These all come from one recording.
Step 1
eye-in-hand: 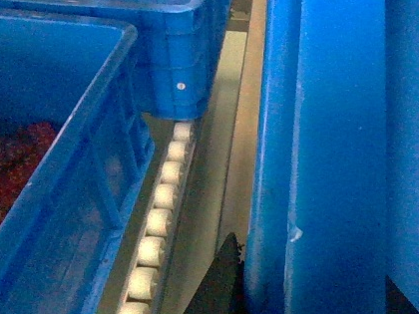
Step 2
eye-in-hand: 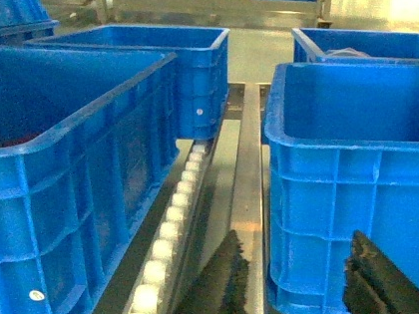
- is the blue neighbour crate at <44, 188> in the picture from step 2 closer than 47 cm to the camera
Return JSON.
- {"value": true}
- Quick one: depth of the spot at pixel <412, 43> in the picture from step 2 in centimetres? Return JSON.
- {"value_cm": 103.9}
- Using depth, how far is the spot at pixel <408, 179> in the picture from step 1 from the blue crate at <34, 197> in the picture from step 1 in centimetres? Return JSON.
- {"value_cm": 22.4}
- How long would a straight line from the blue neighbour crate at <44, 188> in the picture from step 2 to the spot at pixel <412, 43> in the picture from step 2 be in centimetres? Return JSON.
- {"value_cm": 105.8}
